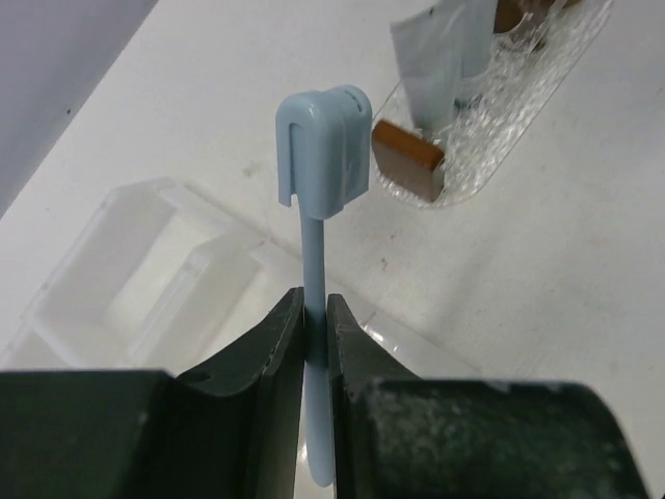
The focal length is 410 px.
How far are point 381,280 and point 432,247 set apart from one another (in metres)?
0.054

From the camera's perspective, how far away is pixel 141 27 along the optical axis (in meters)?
0.514

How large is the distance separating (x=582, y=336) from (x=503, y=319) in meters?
0.061

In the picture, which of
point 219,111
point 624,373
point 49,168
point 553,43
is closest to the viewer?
point 624,373

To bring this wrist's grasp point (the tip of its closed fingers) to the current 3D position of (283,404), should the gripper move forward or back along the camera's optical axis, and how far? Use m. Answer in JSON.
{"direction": "back", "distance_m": 0.057}

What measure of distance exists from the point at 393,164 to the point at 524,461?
0.328 meters

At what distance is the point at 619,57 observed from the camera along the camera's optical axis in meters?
0.365

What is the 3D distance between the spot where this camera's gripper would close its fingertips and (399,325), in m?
0.202

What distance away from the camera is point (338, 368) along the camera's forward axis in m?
0.081

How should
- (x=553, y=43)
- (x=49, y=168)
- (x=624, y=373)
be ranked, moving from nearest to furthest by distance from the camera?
(x=624, y=373), (x=553, y=43), (x=49, y=168)

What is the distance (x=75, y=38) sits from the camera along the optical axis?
0.503 m

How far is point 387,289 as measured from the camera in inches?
14.62

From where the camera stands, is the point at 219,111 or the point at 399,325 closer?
the point at 399,325

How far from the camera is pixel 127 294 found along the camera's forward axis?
1.414 ft

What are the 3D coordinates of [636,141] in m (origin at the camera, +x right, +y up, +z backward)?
(0.263, 0.096, -0.347)

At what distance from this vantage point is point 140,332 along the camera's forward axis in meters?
0.329

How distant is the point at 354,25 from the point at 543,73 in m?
0.200

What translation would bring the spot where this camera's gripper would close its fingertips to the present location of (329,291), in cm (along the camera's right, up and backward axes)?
(0.5, -1.6, -21.3)

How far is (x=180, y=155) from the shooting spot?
458 mm

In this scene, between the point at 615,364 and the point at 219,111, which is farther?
the point at 219,111

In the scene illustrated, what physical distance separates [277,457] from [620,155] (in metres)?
0.391

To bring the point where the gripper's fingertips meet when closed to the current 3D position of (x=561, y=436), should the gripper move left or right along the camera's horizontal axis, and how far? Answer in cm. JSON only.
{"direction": "right", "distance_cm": 2.2}

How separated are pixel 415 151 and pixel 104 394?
0.973 ft

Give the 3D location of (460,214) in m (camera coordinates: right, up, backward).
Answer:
(0.118, 0.036, -0.370)

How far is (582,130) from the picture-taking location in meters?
0.360

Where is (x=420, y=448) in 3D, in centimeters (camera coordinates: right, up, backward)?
(0.7, -1.4, -3.0)

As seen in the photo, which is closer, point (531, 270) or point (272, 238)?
point (531, 270)
